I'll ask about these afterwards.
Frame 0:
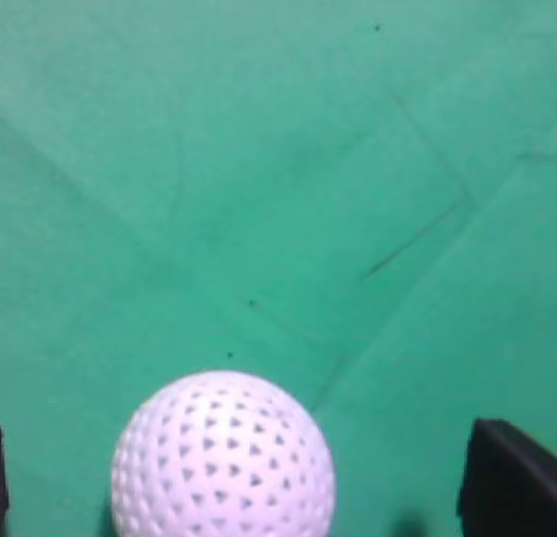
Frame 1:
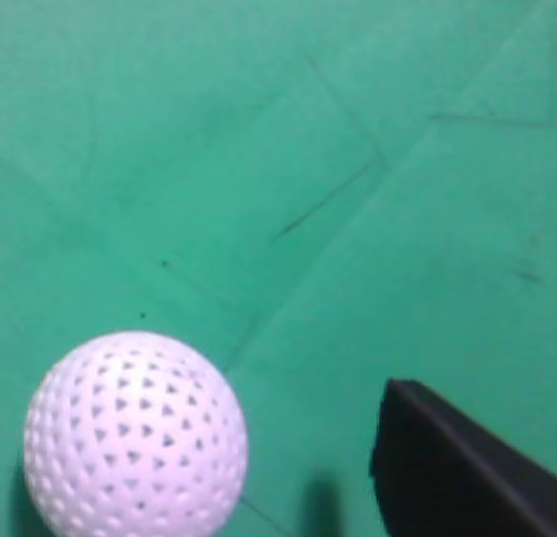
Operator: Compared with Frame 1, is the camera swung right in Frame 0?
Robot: No
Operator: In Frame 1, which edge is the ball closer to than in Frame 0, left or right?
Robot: Left
